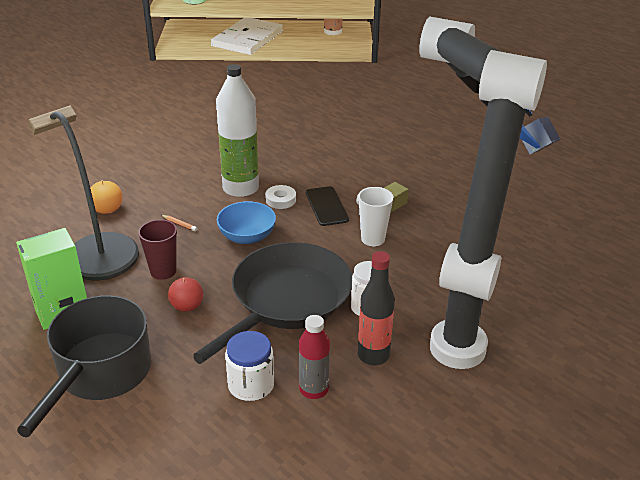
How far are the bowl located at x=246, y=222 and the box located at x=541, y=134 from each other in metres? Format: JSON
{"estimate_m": 0.67}

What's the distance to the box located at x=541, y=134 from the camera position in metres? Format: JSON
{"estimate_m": 1.69}

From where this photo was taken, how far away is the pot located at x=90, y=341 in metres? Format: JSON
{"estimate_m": 1.49}

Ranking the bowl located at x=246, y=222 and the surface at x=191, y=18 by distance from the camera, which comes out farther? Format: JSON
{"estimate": "surface at x=191, y=18"}

